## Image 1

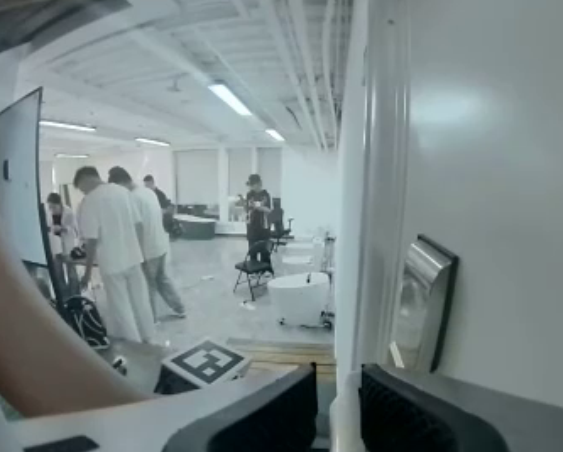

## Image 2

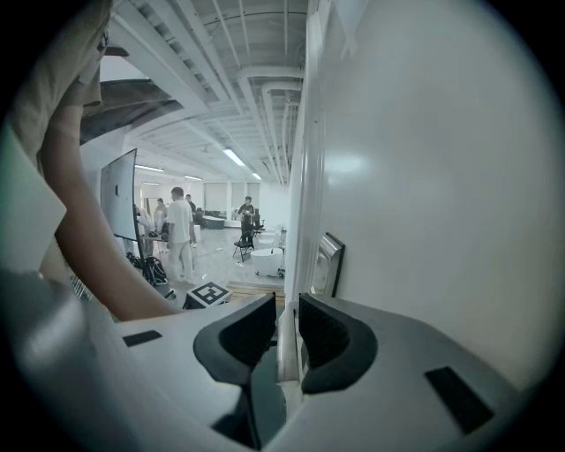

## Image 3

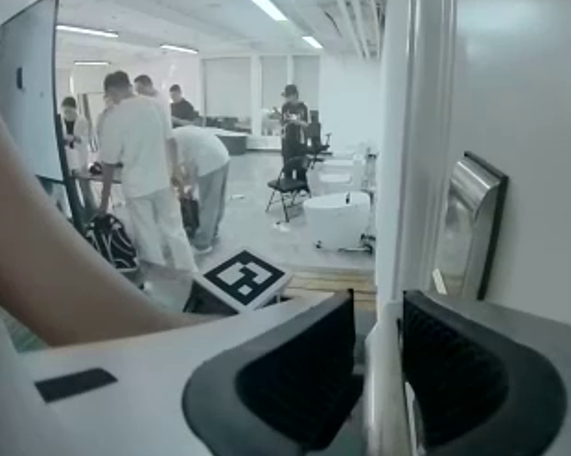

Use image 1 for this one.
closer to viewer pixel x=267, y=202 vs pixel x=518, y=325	pixel x=518, y=325
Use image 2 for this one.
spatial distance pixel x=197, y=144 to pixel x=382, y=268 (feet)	11.8
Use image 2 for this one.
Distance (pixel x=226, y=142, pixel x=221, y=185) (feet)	5.7
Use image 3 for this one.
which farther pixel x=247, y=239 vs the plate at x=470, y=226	pixel x=247, y=239
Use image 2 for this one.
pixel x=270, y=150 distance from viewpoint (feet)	8.0
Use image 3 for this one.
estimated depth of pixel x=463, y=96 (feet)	0.6
